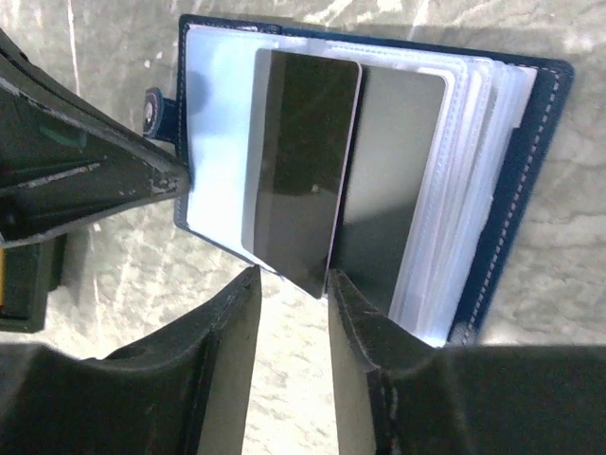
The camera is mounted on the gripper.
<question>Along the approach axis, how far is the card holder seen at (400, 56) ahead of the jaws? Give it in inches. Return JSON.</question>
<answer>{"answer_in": 1.4}</answer>
